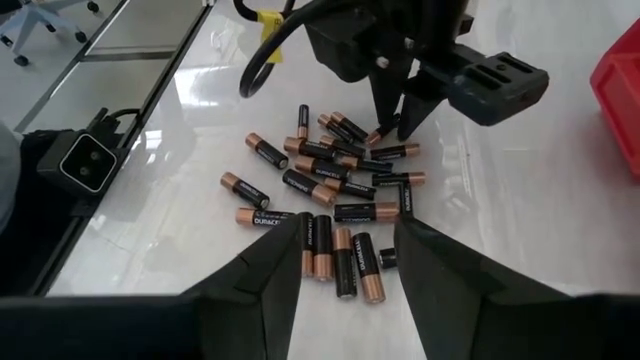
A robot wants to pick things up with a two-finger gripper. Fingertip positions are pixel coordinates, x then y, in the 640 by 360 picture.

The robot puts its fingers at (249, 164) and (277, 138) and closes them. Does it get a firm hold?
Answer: Yes

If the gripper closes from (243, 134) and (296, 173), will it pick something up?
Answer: No

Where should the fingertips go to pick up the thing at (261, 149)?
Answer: [[248, 170], [278, 134]]

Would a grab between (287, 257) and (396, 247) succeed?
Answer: No

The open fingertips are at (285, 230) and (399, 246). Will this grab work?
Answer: No

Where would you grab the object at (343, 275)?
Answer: [[299, 250], [382, 240]]

